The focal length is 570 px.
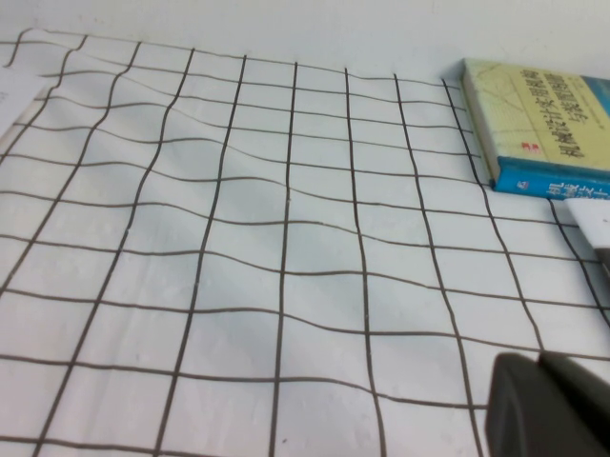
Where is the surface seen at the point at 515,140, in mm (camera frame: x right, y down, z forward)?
(173, -76, 458)

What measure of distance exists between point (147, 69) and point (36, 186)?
0.165 metres

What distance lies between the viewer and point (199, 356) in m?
0.288

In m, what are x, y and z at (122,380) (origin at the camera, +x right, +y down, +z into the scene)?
(-0.082, 0.068, 0.271)

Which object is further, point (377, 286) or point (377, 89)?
point (377, 89)

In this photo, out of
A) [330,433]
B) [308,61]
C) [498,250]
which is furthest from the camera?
[308,61]

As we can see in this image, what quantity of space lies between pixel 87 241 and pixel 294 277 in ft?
0.393

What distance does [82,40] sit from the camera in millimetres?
489

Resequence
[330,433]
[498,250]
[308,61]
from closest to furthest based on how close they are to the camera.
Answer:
[330,433] < [498,250] < [308,61]

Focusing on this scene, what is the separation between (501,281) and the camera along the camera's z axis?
1.221 feet

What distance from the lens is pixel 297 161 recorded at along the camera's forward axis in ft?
1.387

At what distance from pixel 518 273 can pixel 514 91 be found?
21.1cm

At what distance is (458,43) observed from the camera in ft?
1.766

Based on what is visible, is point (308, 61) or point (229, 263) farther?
point (308, 61)

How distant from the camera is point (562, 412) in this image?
0.090 metres

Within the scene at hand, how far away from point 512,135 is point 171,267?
29.6 cm

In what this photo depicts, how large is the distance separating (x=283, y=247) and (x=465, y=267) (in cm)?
12.1

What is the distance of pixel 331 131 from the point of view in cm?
45.9

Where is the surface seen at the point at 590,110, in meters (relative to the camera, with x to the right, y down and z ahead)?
(0.258, -0.111, 0.509)

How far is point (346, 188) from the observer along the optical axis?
16.18 inches

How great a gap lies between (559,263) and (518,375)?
32.5cm

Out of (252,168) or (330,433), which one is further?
(252,168)

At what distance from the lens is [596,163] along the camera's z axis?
1.471 ft
